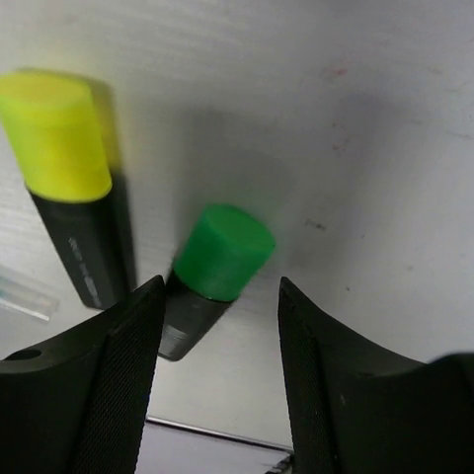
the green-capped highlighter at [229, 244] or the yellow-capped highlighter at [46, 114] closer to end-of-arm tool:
green-capped highlighter
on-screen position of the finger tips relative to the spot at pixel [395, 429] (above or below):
above
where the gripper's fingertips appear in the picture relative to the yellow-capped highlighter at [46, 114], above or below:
below
